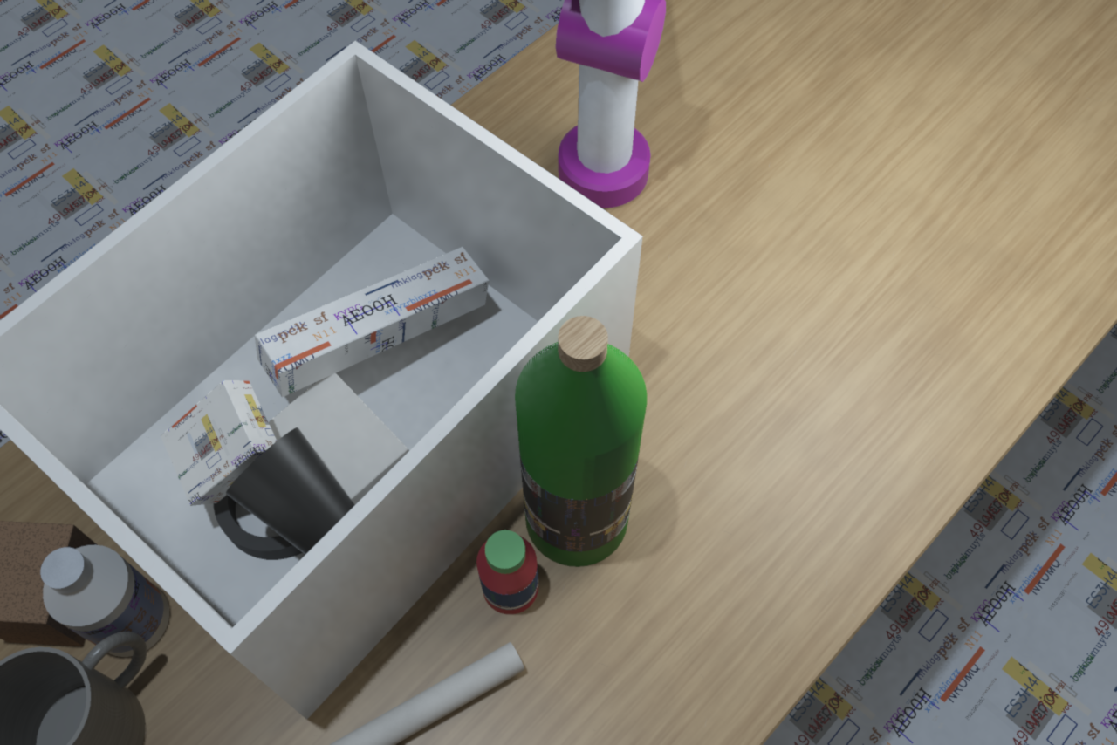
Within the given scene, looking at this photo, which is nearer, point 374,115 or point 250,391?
point 250,391

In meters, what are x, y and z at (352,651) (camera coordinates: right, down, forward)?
(-0.159, 0.216, 0.831)

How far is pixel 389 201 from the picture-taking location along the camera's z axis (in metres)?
1.046

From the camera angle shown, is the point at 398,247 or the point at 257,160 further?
the point at 398,247

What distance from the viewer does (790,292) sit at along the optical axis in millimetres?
1024

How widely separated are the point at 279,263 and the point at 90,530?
0.280 m

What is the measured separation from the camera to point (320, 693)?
0.831m

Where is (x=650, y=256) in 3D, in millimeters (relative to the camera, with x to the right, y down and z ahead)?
(90, -113, 1044)

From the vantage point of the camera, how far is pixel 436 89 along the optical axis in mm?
2208

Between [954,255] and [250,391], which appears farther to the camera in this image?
[954,255]

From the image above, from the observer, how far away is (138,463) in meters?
0.940

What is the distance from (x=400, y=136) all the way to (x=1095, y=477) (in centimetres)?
141.3

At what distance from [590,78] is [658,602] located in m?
0.454

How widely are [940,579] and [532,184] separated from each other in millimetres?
1198

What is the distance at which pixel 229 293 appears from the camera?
93.1 centimetres

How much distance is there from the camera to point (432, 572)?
873 millimetres

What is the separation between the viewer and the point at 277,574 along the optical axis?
2.931ft
